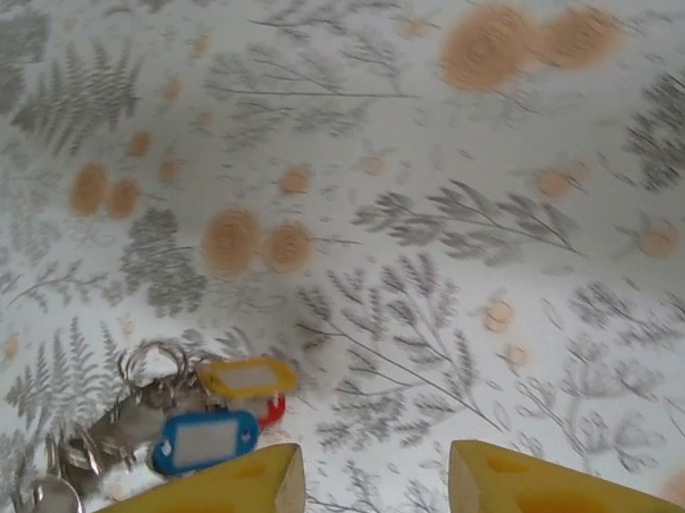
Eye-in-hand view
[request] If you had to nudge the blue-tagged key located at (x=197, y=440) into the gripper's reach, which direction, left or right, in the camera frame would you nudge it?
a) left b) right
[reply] b
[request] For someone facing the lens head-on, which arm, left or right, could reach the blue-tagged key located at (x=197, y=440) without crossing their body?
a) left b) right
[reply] b
